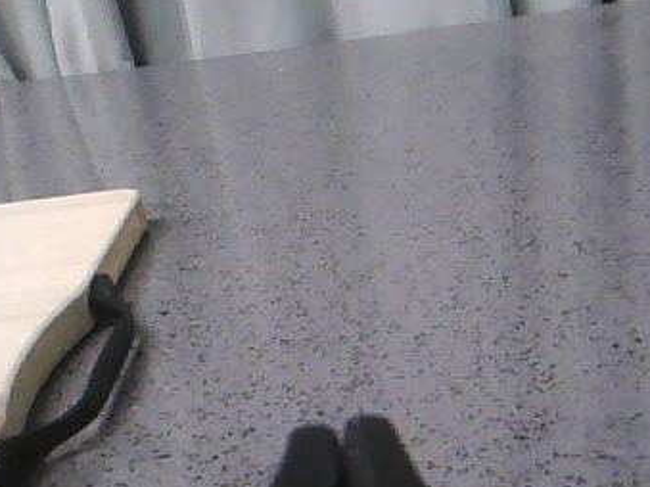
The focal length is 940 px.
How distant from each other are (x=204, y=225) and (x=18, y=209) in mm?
84

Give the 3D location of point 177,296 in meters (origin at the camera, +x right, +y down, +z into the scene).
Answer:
(-0.057, 0.020, 0.366)

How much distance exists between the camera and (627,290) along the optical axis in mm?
319

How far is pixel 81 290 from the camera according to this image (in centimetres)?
34.3

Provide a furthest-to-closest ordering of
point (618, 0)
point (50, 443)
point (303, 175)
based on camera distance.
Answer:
1. point (618, 0)
2. point (303, 175)
3. point (50, 443)

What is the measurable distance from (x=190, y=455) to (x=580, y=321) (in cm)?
13.1

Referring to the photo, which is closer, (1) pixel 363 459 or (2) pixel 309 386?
(1) pixel 363 459

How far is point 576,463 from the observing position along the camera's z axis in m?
0.243

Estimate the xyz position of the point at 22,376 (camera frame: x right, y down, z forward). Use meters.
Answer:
(-0.095, 0.042, 0.299)

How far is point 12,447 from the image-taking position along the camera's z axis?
0.263 metres

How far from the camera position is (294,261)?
1.246 ft

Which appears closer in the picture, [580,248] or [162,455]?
[162,455]

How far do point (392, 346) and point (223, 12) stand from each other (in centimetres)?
48.3

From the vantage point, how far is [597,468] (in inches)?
9.43

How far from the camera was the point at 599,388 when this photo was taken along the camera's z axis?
271 mm

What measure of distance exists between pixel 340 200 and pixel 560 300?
0.461 feet

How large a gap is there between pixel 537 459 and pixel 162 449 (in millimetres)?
108

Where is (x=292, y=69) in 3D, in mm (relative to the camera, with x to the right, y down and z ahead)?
(-23, -124, 672)

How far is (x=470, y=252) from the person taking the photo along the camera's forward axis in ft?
1.192

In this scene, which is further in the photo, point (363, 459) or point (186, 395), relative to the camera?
point (186, 395)

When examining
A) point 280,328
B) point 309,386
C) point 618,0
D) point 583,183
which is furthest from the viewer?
point 618,0

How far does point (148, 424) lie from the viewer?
28.9cm

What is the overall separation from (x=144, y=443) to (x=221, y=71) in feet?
1.501
